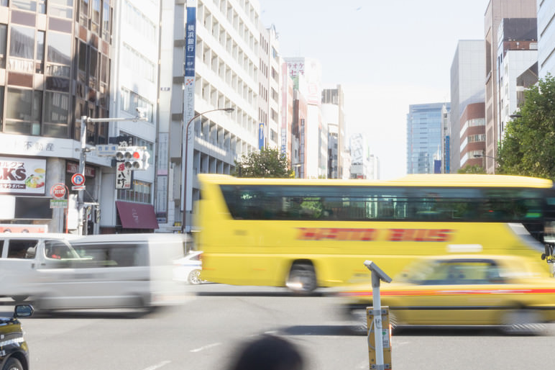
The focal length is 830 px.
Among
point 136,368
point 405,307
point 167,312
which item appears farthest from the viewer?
point 167,312

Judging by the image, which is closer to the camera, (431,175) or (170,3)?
(431,175)

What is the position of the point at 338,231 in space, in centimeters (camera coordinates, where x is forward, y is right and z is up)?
(2606, 195, -145)

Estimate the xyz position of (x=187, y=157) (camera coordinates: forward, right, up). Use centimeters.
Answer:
(6301, -654, 209)

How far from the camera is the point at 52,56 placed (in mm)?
43493

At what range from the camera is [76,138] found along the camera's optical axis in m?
44.8

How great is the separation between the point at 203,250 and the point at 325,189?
167 inches

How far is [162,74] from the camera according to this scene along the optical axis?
207 ft

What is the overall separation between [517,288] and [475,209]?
945 centimetres

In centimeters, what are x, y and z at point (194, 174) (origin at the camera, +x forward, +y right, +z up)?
(6987, -672, 89)

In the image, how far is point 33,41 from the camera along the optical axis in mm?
42840

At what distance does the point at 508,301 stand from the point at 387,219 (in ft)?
33.0

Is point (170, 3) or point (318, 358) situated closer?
point (318, 358)

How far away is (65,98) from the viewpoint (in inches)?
1736

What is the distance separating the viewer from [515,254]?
2468 cm

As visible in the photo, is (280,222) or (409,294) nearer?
(409,294)

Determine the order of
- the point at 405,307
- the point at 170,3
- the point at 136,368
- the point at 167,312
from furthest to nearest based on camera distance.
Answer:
the point at 170,3 → the point at 167,312 → the point at 405,307 → the point at 136,368

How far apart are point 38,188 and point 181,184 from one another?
2407 centimetres

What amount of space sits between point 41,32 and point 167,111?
20.0m

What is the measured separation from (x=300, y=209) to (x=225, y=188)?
8.10ft

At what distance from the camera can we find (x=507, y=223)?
25.2 meters

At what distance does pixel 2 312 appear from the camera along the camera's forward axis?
70.1ft

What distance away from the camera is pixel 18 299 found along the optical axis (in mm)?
23781
